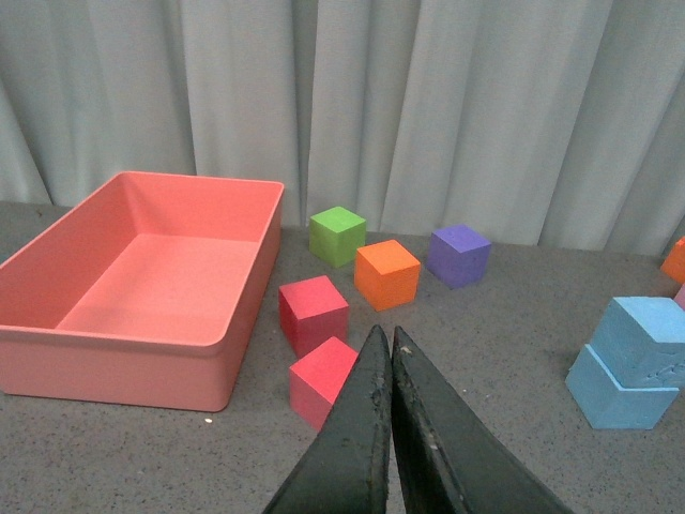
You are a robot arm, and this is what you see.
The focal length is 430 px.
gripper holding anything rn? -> No, the fingers look closed together with nothing held between them.
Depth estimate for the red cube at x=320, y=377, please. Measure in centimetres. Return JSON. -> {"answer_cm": 37.7}
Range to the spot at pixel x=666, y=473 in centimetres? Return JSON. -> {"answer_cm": 38.2}
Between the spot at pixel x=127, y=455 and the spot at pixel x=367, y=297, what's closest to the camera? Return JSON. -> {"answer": "spot at pixel x=127, y=455"}
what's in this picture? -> A dark two-fingered gripper over a speckled grey surface with an empty salmon-pink bin on the left, red, green, orange, purple and light blue cubes around it, and a grey curtain behind.
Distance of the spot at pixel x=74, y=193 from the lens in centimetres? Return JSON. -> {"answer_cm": 73.7}
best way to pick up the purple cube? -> Grip it by two opposite side faces and lift straight up.
